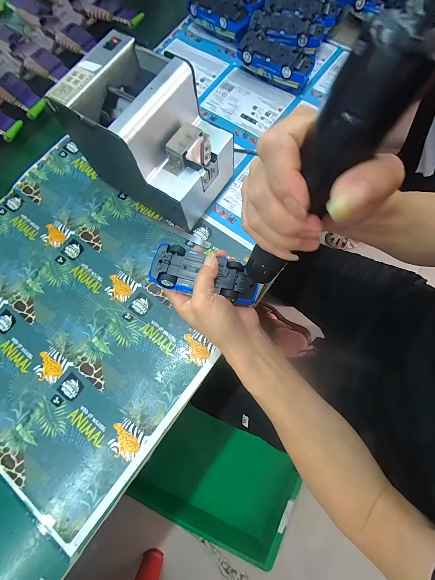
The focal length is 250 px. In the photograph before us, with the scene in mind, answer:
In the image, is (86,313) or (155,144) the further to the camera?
(86,313)

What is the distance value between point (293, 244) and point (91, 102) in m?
0.296

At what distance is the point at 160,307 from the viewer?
1.174ft

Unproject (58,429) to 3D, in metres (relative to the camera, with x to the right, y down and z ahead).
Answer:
(-0.204, 0.179, 0.320)

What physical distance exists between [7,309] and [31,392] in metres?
0.129

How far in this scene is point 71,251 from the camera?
38.9 cm

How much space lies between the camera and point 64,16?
525mm

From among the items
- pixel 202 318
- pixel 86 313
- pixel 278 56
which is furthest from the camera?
pixel 278 56

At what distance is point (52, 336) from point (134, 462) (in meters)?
0.202

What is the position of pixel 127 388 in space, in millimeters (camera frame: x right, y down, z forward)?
(-119, 131, 332)

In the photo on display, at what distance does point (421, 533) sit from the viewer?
219mm

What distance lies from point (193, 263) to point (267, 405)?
0.611 feet

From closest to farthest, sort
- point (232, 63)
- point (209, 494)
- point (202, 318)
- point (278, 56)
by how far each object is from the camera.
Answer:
1. point (202, 318)
2. point (278, 56)
3. point (232, 63)
4. point (209, 494)

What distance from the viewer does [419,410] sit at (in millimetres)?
298

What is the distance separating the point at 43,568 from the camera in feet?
0.930

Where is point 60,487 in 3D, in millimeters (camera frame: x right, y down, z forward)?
(-192, 240, 304)

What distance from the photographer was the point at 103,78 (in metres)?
0.290

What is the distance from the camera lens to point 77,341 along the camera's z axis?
1.149ft

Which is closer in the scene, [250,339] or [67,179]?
[250,339]

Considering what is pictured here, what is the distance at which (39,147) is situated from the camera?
49.1 cm

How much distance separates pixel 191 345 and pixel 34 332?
0.227m

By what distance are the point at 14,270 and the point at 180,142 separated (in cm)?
31.7

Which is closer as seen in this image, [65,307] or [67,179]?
[65,307]
